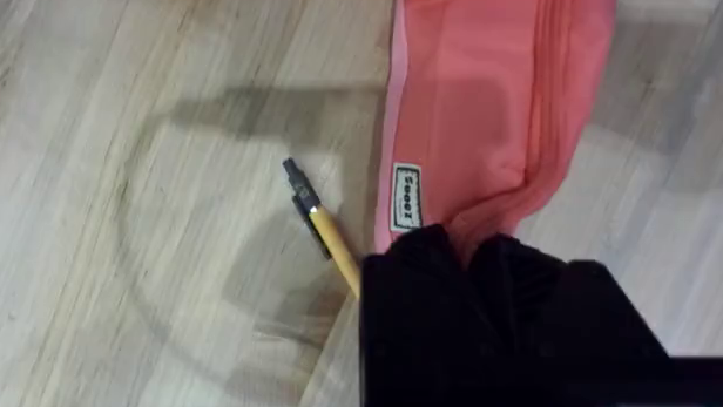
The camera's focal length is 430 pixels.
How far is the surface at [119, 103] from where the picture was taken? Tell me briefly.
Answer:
24 cm, roughly.
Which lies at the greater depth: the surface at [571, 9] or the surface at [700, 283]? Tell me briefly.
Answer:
Probably the surface at [700, 283].
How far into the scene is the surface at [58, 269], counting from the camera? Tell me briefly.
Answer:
Around 25 cm.
